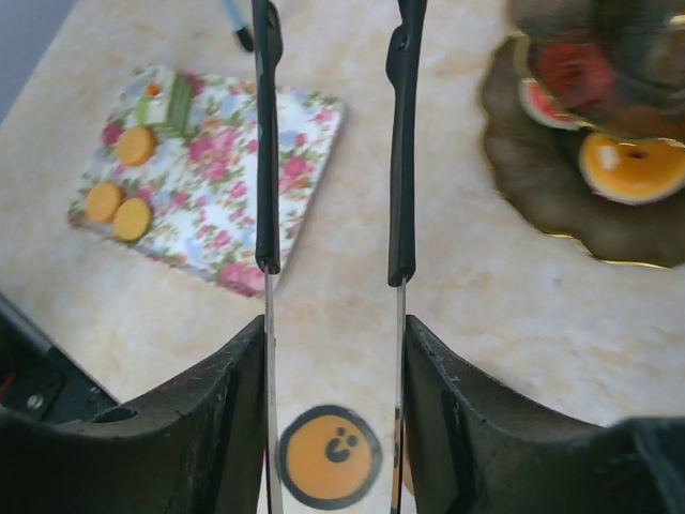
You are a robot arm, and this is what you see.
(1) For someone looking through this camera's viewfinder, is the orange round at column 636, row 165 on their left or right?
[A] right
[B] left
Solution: [A] right
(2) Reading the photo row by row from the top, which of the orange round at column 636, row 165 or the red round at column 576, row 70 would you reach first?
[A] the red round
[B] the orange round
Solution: [A] the red round
